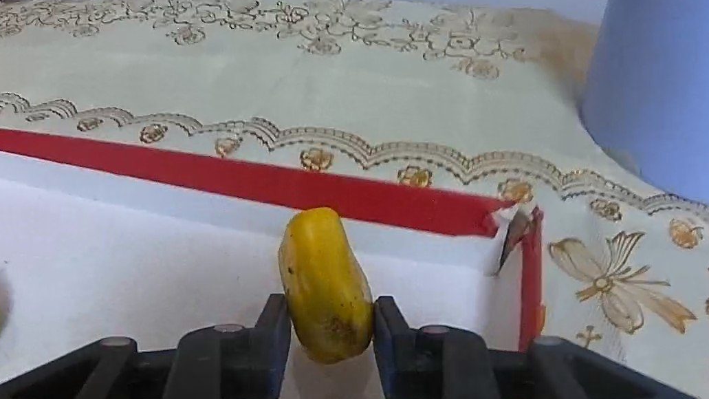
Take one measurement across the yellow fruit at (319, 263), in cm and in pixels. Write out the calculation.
Physical size ~ 4.2 cm
Opposite edges: (304, 210), (346, 359)
Size in pixels = sqrt((346 - 304)**2 + (359 - 210)**2) = 155 px
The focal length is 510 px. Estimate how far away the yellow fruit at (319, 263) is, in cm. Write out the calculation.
Depth = focal length * physical size / size in pixels = 510 * 4.2 / 155 = 13.8 cm
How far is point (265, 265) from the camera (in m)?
0.21
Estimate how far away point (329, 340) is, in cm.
12.5
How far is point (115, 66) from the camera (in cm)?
38.1
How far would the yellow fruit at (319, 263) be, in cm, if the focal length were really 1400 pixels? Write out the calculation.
Depth = focal length * physical size / size in pixels = 1400 * 4.2 / 155 = 37.9 cm
